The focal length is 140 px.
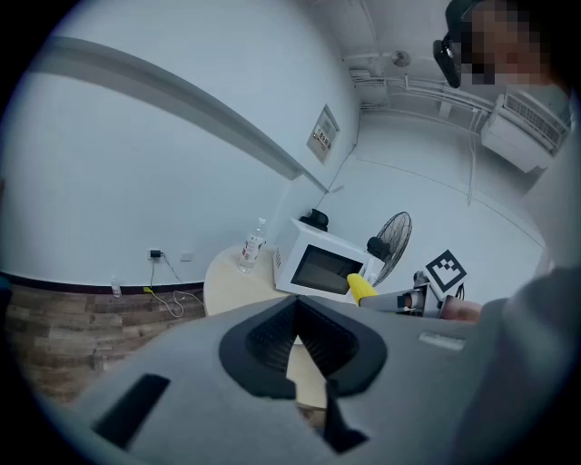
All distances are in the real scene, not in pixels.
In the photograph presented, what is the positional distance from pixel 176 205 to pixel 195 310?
0.851 metres

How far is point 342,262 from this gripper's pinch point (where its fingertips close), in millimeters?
452

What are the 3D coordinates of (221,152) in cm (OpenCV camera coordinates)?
(-52.9, -57.6, 85.7)

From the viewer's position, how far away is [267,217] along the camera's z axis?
148.6 cm

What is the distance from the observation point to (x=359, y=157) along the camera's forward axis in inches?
70.60

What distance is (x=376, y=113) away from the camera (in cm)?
163.6

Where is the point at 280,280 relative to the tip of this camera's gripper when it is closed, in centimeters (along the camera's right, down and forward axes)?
(-5.6, 13.0, 37.2)

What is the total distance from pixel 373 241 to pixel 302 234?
40.58 inches

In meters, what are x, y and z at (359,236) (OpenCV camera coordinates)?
(0.872, 0.083, 1.678)

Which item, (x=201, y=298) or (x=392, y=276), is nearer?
(x=201, y=298)

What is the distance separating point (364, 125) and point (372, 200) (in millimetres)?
1323

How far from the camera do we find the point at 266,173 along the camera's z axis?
4.043ft

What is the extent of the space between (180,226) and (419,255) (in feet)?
7.733

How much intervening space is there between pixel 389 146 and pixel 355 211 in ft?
3.691

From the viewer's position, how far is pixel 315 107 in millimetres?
1076

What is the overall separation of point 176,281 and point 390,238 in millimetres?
1973

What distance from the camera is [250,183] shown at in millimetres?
1155

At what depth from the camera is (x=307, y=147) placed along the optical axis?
1250 millimetres

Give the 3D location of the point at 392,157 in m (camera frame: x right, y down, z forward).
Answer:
(1.396, -1.022, 1.534)

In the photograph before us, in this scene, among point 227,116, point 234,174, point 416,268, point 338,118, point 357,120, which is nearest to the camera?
point 227,116

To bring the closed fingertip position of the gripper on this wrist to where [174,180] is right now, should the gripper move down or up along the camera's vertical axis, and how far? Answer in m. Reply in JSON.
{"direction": "up", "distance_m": 0.383}

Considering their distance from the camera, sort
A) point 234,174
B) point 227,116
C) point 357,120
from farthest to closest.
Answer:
point 357,120 > point 234,174 > point 227,116

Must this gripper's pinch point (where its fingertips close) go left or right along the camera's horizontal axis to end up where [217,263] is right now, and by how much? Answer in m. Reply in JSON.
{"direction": "left", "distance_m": 0.310}

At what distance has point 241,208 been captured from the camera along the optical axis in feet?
3.940

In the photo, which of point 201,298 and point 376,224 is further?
point 376,224

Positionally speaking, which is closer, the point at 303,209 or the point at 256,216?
the point at 256,216

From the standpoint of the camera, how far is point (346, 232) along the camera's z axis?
178.1 centimetres
